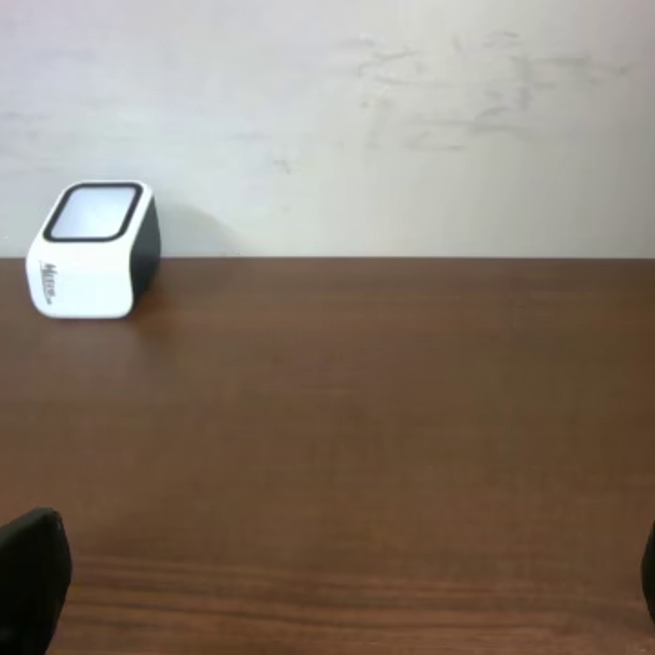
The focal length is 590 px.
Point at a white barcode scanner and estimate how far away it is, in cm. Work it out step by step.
Location: (93, 255)
Edge pixels: (30, 250), (159, 250)
Size in pixels = 159 − 30 = 129 px
Physical size ≈ 11.2 cm
Depth = focal length × physical size ÷ size in pixels = 590 × 11.2 ÷ 129 = 51.2 cm
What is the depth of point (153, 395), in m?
0.418
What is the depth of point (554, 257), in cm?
62.2
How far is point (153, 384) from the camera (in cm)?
42.9
